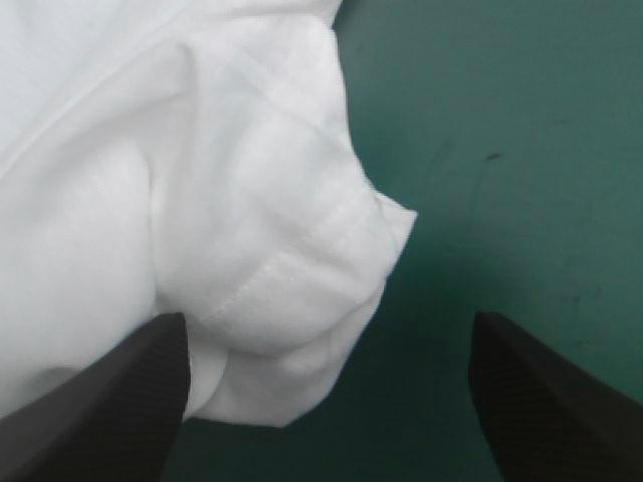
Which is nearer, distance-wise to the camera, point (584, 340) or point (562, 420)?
point (562, 420)

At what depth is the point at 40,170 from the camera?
0.115 m

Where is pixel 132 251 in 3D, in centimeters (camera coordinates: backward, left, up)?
(-11.7, 4.4, -0.8)

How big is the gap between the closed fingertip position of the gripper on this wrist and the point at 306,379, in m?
0.018

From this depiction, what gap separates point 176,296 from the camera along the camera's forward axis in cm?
11.9

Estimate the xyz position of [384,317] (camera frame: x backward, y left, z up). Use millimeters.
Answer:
(-148, -19, -30)

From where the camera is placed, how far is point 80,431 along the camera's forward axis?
0.240ft

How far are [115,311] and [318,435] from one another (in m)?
0.075

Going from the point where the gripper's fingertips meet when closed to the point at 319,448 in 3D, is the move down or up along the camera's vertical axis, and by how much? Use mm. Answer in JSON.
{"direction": "down", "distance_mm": 39}

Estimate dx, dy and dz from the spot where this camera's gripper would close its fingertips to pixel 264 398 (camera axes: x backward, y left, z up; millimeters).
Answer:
(-16, 17, -18)

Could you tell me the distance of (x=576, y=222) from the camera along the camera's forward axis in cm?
14.2

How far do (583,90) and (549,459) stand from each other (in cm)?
9.9

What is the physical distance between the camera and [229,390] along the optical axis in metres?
0.137

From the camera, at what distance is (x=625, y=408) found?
0.078 metres

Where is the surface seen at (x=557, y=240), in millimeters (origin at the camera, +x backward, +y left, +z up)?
(-143, -68, -7)

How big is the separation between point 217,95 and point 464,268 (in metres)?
0.084

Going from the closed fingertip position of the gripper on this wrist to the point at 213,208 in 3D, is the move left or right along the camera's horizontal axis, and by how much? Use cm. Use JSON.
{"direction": "left", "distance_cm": 2.6}

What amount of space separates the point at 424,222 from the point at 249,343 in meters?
0.060

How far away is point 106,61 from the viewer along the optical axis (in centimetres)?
13.2

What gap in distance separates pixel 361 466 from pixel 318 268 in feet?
0.243

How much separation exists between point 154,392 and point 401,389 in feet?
0.254

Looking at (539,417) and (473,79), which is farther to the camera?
(473,79)

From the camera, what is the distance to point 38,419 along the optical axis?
0.249ft

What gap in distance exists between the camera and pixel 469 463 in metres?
0.152

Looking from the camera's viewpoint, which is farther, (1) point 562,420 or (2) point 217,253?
(2) point 217,253
